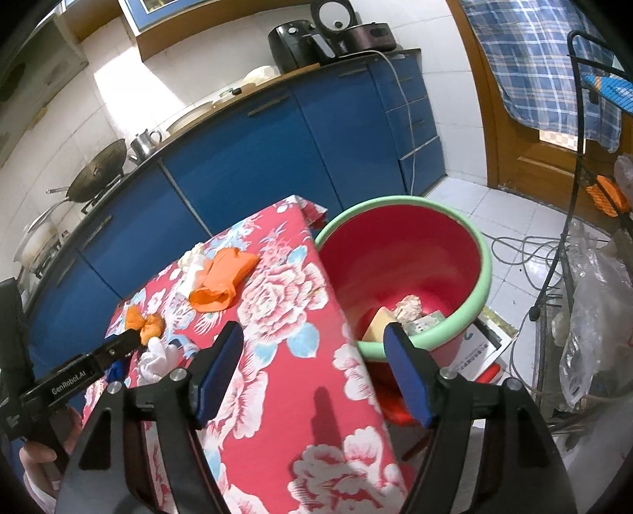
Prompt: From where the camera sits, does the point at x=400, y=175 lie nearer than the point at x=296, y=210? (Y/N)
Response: N.

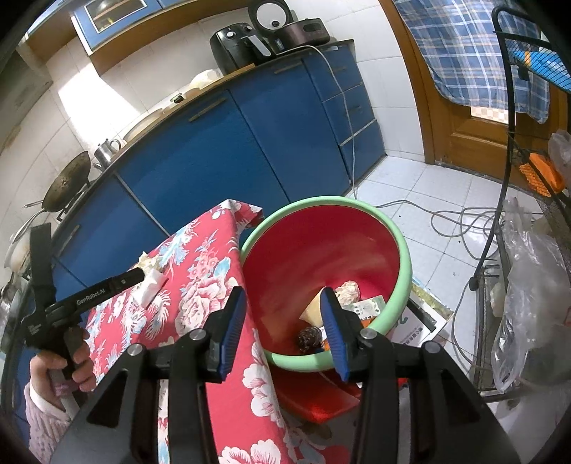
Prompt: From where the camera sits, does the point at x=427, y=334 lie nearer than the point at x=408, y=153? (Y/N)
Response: Y.

